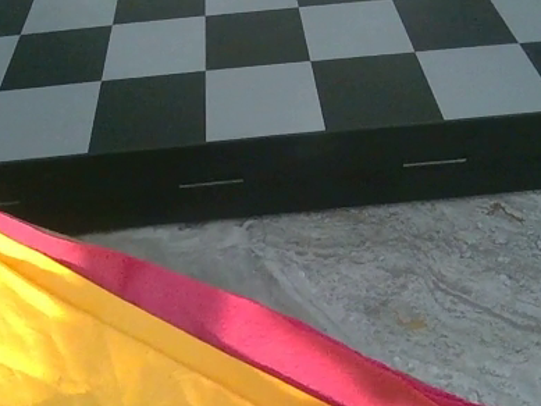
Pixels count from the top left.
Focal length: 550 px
what is distance between the yellow cloth near [88, 373] and pixel [116, 217]
Measure in m. Tell me briefly.
0.071m
closer to camera: pixel [146, 187] or the yellow cloth near [88, 373]? Answer in a sentence.
It looks like the yellow cloth near [88, 373] is nearer.
At what distance from the camera does pixel [116, 217] appear? Measure in m. Tell me briefly.
Roughly 0.204m from the viewpoint.
At what distance from the camera does pixel [383, 88] appear? Measure in m. Tell me briefly.
0.198m or so.
Please tell me the depth of pixel [454, 390] as seen from the camera. Measure in m. Answer in a sentence.
The depth is 0.163m.
